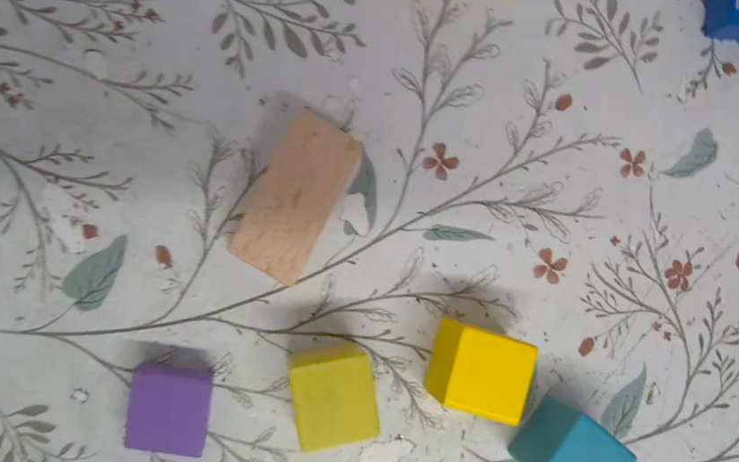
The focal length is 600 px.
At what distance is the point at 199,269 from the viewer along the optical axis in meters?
0.239

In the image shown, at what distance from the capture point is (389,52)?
0.256 meters

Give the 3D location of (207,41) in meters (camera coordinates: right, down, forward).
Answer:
(-0.066, -0.070, 0.244)

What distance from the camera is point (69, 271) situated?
0.231 m

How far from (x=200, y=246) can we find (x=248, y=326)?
36 mm

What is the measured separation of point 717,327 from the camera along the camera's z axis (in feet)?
0.899

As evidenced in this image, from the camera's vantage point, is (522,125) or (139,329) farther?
(522,125)

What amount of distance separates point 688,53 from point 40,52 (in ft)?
0.883

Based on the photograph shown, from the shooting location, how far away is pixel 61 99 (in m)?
0.233

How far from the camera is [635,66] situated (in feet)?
0.894

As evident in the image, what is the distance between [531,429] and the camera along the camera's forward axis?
250 mm

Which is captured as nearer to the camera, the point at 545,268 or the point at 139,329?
the point at 139,329

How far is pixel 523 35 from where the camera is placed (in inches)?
10.43

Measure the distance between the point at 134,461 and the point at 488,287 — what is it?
0.526 feet

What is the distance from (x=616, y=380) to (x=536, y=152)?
0.324 feet

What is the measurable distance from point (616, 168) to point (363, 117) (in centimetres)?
11.1

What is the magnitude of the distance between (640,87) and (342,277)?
15.0 centimetres

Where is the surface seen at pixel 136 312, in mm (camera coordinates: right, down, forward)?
(-95, 31, 234)

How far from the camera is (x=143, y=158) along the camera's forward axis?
0.238 metres

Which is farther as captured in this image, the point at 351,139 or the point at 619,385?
the point at 619,385

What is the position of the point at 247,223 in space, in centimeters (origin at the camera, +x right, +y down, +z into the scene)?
(-4.8, -0.2, 22.9)
